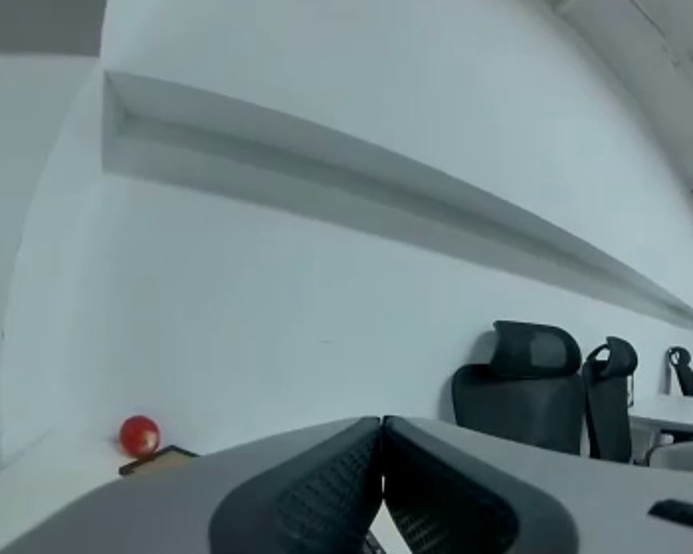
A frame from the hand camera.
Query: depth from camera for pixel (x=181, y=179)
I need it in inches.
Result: 25.9 inches
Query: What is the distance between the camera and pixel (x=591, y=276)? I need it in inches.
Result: 47.0 inches
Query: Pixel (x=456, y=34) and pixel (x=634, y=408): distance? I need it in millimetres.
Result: 2295 millimetres
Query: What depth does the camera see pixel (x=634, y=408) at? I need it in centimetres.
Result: 131.0 centimetres
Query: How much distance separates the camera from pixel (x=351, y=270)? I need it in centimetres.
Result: 77.5 centimetres
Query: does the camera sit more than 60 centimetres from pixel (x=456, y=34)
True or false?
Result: true
